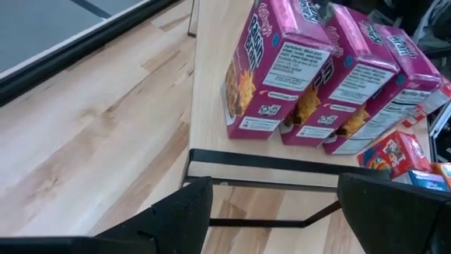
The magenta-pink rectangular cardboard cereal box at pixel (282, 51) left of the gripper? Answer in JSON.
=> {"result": false}
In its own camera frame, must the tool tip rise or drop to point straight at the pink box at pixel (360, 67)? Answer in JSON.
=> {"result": "up"}
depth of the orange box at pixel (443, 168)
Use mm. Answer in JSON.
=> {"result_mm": 407}
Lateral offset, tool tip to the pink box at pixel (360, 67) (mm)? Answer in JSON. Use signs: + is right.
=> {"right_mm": 70}
